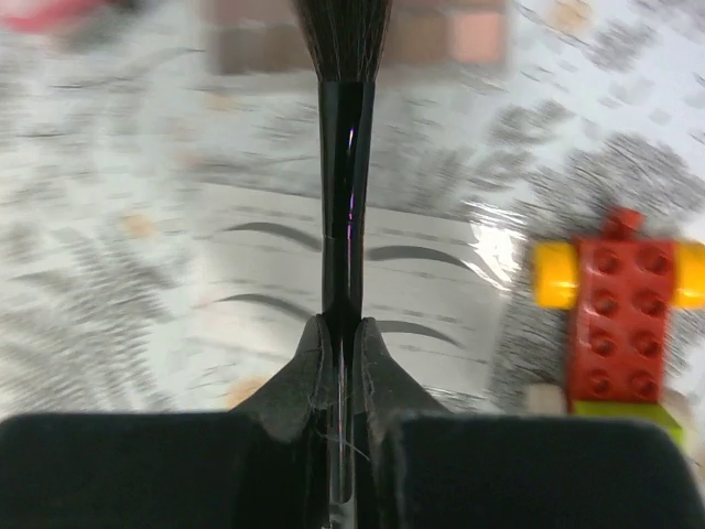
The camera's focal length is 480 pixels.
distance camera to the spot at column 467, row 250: 21.5 centimetres
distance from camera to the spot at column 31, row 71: 23.9 centimetres
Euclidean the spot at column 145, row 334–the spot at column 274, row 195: 10.7 centimetres
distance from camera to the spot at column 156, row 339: 25.6 centimetres
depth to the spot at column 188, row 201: 23.6 centimetres
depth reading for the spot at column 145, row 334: 25.6 centimetres
